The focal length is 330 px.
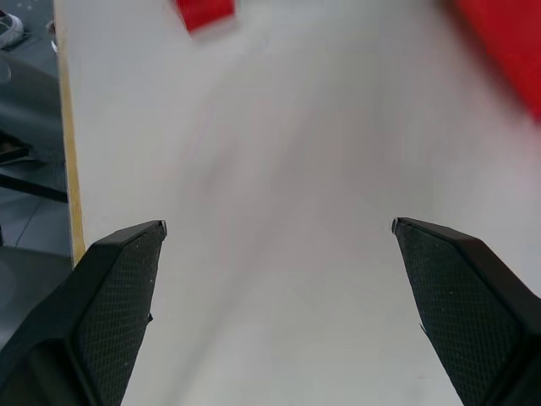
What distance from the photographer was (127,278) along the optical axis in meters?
0.074

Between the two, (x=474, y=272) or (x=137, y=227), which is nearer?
(x=474, y=272)

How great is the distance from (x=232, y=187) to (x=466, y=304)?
0.413ft

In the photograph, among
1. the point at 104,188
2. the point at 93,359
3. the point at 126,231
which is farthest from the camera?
the point at 104,188

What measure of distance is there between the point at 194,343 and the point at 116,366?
0.078 metres

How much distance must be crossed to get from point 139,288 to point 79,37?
0.208 meters

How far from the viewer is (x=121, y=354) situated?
0.071m

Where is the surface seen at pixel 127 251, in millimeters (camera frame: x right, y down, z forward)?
(-31, 11, 75)

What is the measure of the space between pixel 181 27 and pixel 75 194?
12.5 centimetres

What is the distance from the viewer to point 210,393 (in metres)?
0.134

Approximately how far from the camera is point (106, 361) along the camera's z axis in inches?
2.53

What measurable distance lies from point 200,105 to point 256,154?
46 millimetres

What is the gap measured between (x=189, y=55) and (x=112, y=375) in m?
0.190

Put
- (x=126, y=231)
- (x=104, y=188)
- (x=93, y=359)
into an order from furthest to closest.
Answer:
(x=104, y=188), (x=126, y=231), (x=93, y=359)

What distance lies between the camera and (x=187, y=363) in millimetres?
138

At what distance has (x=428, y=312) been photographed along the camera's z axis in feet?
0.274

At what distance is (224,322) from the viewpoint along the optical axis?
14.7 cm

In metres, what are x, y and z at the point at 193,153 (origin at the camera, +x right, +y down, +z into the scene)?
(-0.040, -0.027, 0.185)

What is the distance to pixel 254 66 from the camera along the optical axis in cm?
20.2

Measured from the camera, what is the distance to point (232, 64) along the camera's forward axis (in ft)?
0.668

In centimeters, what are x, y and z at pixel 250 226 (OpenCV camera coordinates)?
(-0.8, 1.2, 16.8)

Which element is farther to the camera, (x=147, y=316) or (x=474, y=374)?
(x=147, y=316)

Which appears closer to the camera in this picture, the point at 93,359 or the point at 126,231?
the point at 93,359
